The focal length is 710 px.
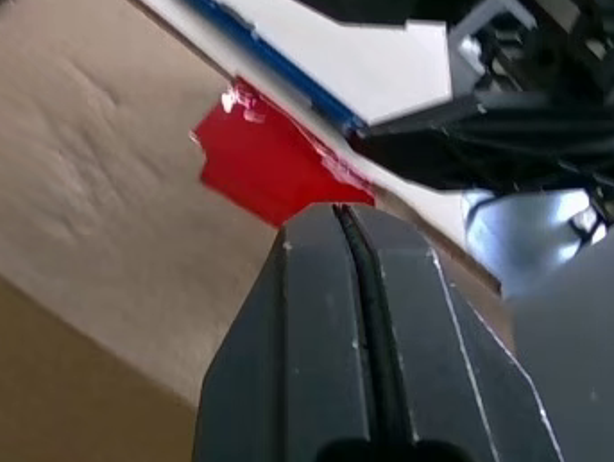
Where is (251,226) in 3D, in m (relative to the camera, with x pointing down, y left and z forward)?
(-0.001, 0.010, 0.120)

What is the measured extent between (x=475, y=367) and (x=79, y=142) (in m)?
0.070

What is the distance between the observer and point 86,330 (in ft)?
0.292

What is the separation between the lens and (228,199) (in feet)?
0.395

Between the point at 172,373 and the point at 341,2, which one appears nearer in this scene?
the point at 172,373

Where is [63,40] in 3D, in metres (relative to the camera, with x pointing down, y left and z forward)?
(-0.033, 0.042, 0.117)

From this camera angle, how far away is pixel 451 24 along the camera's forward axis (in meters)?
0.247

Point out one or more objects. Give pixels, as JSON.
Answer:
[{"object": "blue cutter", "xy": [269, 54]}, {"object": "red tape", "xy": [274, 158]}]

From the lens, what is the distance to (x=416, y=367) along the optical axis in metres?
0.063

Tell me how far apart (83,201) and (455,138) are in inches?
4.00

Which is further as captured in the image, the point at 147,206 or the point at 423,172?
the point at 423,172

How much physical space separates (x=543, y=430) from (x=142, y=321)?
0.053 metres

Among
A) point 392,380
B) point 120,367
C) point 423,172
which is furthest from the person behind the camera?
point 423,172

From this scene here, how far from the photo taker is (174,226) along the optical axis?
109mm

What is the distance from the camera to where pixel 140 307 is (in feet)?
0.312

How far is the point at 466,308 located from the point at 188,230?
0.053 meters

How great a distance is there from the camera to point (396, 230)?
8.3cm

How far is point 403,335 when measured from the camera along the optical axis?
0.065 meters
